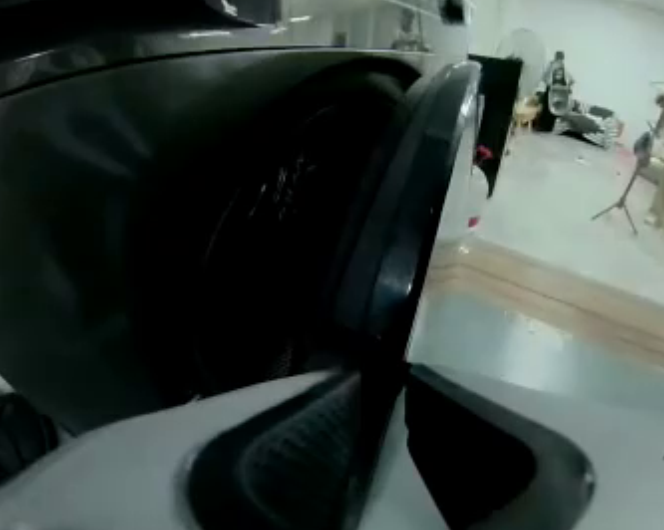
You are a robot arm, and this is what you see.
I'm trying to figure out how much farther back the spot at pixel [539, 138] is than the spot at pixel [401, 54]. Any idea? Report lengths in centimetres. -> My estimate is 334.0 centimetres.
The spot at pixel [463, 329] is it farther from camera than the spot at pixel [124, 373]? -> Yes
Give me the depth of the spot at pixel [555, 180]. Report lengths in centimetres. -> Maybe 242.4 centimetres.
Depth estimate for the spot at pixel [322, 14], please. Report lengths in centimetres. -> Around 15.5 centimetres.
